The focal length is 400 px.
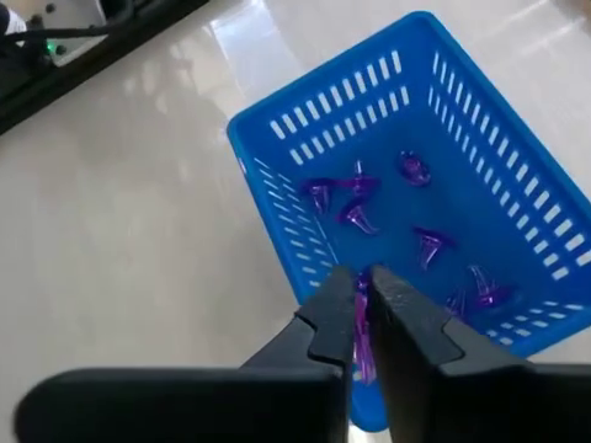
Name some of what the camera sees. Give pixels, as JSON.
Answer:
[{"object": "purple plastic trinket", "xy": [363, 331]}]

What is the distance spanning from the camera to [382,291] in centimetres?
8.7

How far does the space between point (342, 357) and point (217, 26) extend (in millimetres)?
313

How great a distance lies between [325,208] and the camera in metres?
0.23

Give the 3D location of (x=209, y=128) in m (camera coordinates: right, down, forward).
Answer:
(-0.059, -0.064, 0.283)

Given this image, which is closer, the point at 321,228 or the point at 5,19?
the point at 321,228

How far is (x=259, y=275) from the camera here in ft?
0.77

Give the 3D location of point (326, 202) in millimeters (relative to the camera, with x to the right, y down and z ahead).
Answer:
(18, -11, 230)

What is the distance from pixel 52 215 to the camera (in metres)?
0.31

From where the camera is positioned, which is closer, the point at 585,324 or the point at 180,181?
the point at 585,324

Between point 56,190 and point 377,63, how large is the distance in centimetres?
25.5

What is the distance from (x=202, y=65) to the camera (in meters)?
0.30

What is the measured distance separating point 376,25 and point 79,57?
0.767 ft

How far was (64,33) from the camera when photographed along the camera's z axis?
324mm

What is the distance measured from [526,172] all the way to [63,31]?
346 mm

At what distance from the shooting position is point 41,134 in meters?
0.34

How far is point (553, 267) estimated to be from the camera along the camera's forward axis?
17.2 cm

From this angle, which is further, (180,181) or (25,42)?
(25,42)
